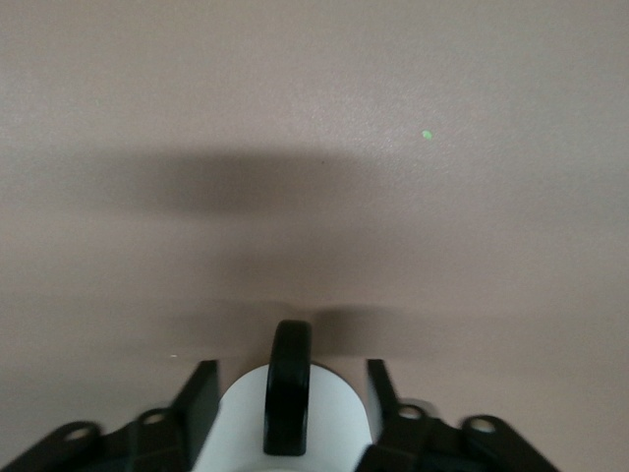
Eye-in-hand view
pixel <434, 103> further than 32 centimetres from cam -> no
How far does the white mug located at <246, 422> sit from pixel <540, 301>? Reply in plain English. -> From pixel <540, 301> to the white mug located at <246, 422> it is 16.1 centimetres.
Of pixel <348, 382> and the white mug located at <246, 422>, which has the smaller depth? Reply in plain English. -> Weighing pixel <348, 382> against the white mug located at <246, 422> for camera distance, the nearer is the white mug located at <246, 422>.
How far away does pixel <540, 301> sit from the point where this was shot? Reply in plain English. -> Judging by eye, pixel <540, 301> is 19.9 centimetres from the camera.
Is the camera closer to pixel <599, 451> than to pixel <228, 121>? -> no
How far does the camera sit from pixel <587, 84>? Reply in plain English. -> Looking through the camera, pixel <587, 84> is about 17.7 centimetres away.
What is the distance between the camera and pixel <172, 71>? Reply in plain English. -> In camera coordinates, pixel <172, 71> has a depth of 17.8 centimetres.
